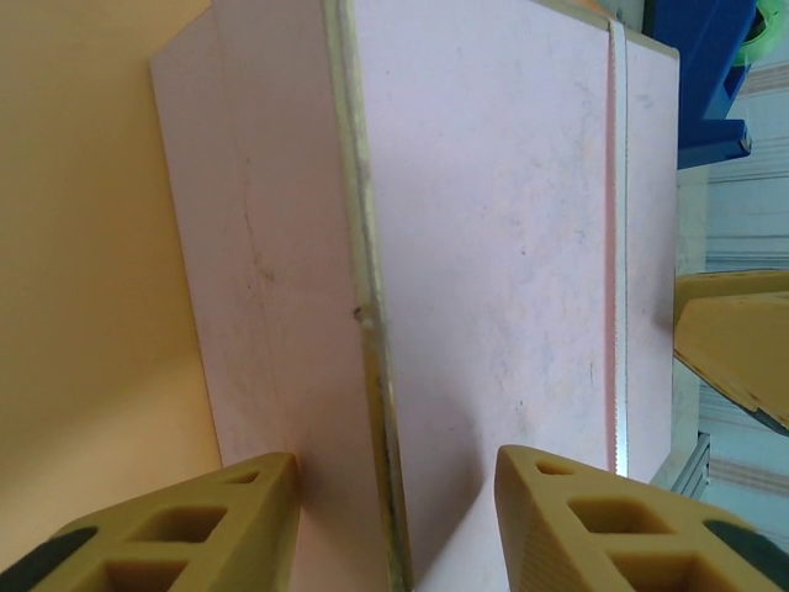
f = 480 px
If this photo were cropped to just its right half, would most of the thin pale strip at (620, 247) survive the crop?
a. no
b. yes

b. yes

Which image half, right or left, should the arm drop a lid in so it is on the other side from the thin pale strip at (620, 247)?
a. right
b. left

b. left

